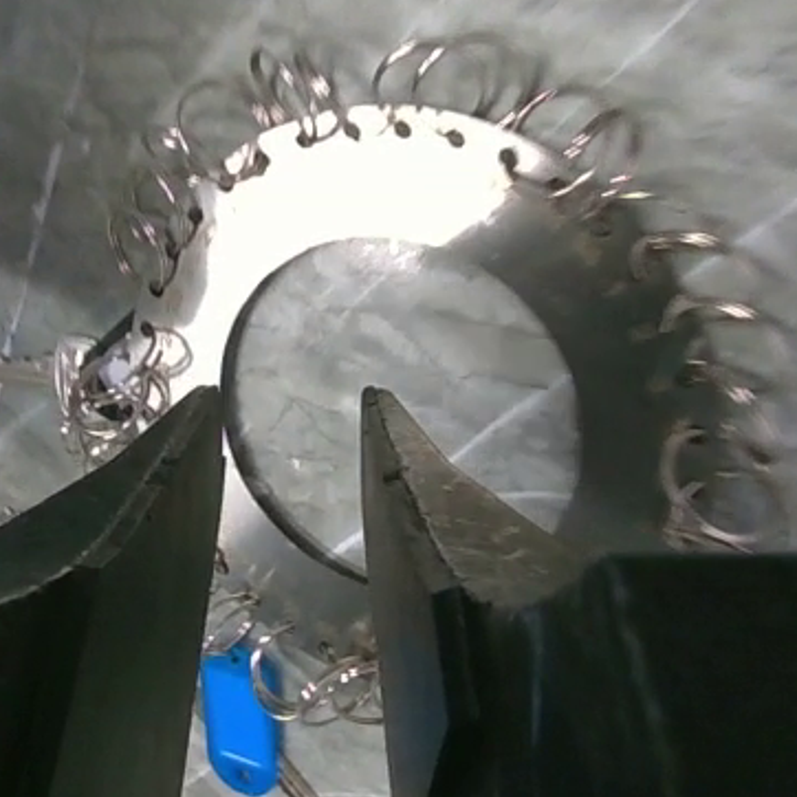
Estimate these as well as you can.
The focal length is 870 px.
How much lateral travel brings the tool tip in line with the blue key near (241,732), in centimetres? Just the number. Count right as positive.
-1.6
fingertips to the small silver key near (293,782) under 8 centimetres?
No
